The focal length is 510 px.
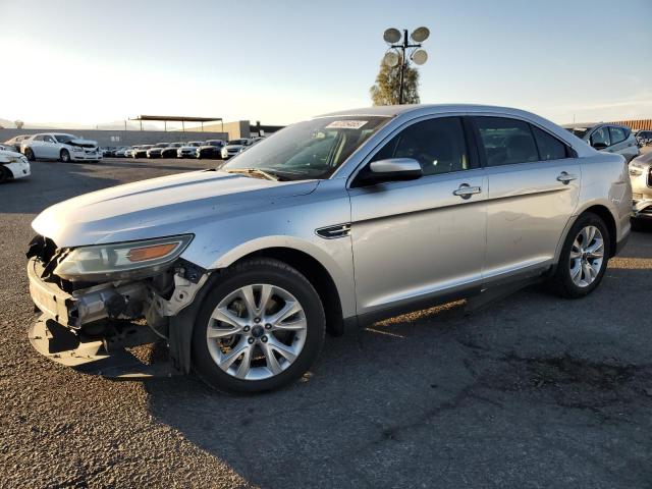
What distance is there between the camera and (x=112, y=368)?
9.33 feet

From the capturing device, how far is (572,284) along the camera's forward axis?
4.59 metres

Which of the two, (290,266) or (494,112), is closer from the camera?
(290,266)

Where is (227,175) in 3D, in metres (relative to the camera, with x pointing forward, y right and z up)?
(3.79, -0.73, 0.51)

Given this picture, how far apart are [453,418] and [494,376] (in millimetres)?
620

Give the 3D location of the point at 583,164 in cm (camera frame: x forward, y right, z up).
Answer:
(453, 227, 71)

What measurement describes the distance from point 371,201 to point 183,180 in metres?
1.46

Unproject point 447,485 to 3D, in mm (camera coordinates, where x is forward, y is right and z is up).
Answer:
(2229, 529, -1046)

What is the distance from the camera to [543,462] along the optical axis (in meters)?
2.39

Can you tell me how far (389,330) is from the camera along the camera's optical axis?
4043 mm

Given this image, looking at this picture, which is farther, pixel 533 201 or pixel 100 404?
pixel 533 201

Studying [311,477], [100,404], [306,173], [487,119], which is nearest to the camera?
[311,477]

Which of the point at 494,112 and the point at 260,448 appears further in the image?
the point at 494,112

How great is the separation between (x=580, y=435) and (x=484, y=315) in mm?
1801

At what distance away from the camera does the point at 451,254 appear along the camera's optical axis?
3629mm

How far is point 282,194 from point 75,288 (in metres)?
1.25

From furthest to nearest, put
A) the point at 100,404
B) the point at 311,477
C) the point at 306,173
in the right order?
1. the point at 306,173
2. the point at 100,404
3. the point at 311,477

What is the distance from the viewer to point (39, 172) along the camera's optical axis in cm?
1912

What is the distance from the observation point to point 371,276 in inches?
129

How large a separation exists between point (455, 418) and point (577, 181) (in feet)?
8.76

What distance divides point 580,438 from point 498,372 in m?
0.76

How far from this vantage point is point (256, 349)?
3037mm

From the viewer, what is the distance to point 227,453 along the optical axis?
8.14ft
